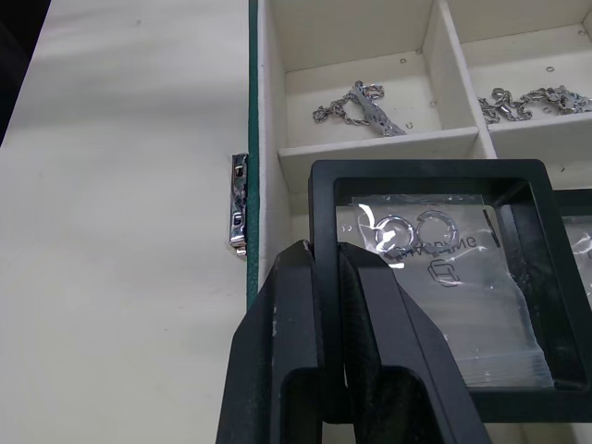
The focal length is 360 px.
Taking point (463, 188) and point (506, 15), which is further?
point (506, 15)

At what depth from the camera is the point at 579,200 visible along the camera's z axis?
0.11 metres

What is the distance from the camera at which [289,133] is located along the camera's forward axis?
0.19 meters

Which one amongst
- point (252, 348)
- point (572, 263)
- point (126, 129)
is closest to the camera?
point (252, 348)

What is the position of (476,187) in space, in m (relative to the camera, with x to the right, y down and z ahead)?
(0.053, -0.011, 0.105)

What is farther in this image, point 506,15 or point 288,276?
point 506,15

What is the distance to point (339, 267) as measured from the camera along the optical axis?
93mm

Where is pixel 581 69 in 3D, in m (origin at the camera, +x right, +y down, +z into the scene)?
(0.137, -0.074, 0.170)

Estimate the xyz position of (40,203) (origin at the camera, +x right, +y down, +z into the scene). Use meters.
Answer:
(-0.141, -0.011, 0.200)

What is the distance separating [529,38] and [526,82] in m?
0.03

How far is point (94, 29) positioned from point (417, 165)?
0.27m

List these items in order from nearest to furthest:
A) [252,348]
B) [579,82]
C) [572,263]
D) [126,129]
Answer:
[252,348]
[572,263]
[579,82]
[126,129]

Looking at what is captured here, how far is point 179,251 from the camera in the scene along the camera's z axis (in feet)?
0.57

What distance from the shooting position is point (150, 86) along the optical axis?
223 mm

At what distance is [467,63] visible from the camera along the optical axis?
0.18m

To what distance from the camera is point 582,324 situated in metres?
0.09

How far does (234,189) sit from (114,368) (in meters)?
0.10

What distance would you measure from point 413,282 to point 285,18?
14.0 centimetres

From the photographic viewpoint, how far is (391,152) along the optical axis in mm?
137

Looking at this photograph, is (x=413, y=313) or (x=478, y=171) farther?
(x=478, y=171)

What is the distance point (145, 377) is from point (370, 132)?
151 millimetres

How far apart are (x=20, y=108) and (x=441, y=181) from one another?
0.872ft

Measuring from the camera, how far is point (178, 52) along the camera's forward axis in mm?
231
